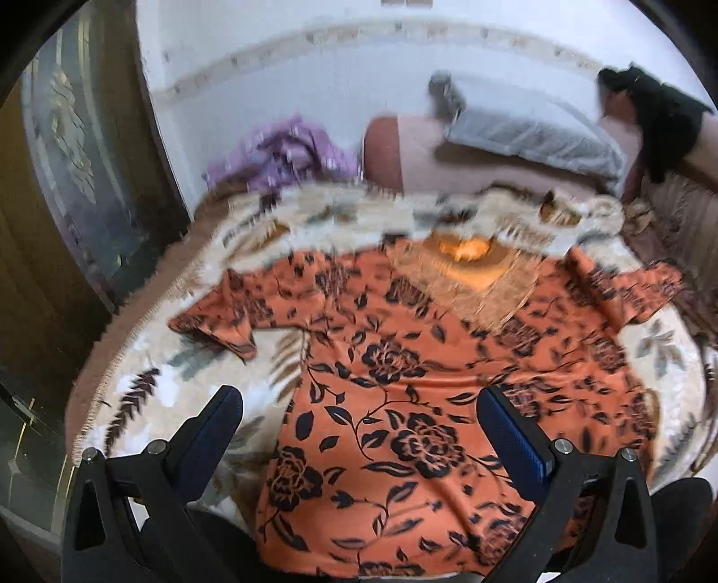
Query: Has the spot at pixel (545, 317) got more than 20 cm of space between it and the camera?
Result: yes
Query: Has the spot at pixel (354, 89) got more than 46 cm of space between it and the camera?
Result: yes
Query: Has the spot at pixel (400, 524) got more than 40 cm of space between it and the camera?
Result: no
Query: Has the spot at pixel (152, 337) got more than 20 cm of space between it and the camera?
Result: yes
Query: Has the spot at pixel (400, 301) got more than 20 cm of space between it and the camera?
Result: yes
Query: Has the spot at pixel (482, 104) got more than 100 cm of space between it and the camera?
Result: no
